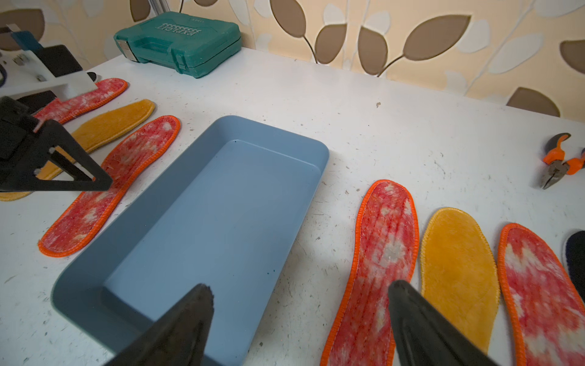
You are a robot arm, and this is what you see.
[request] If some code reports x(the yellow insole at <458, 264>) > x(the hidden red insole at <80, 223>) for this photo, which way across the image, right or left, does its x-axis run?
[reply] right
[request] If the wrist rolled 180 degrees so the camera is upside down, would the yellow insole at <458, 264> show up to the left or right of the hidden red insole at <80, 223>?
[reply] left
